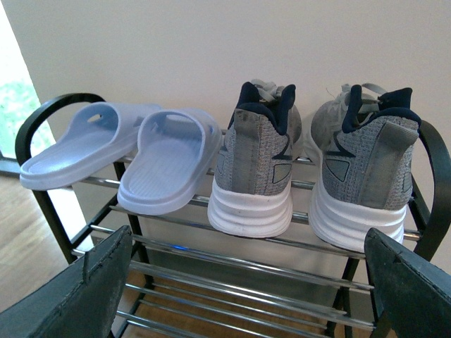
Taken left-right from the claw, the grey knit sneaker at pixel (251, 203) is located 1.5 centimeters right.
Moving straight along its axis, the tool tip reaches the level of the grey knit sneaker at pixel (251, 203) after 12.8 centimeters.
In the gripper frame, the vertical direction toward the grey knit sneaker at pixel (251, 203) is down.
